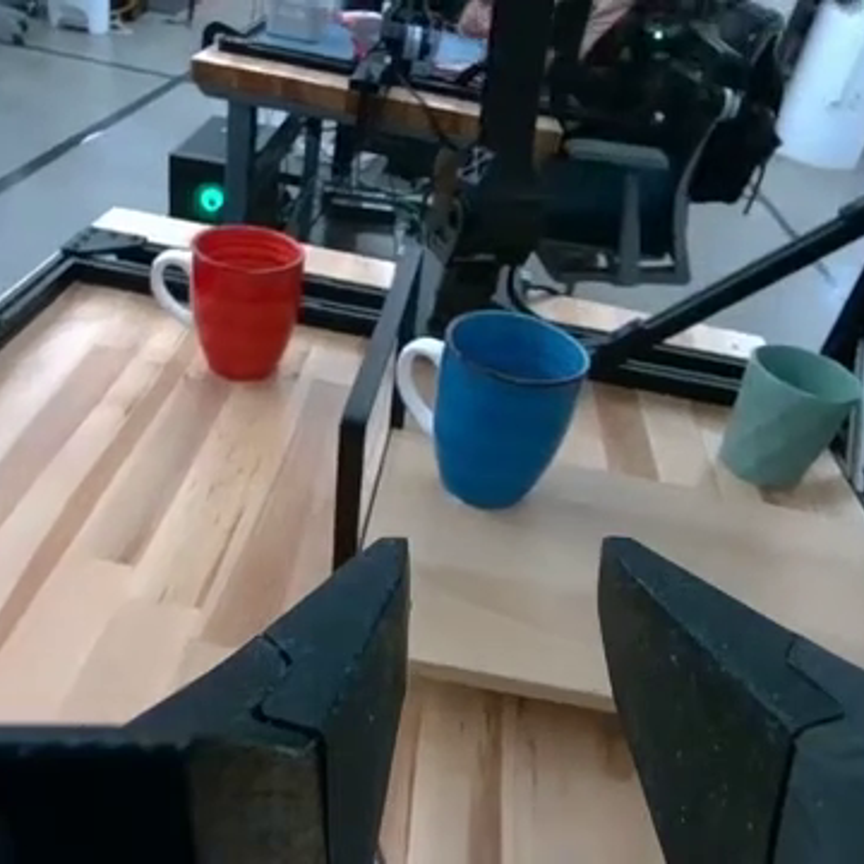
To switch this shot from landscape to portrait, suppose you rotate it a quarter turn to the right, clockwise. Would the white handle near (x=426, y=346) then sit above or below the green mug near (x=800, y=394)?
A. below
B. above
B
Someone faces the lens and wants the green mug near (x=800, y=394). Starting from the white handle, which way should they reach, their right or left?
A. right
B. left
B
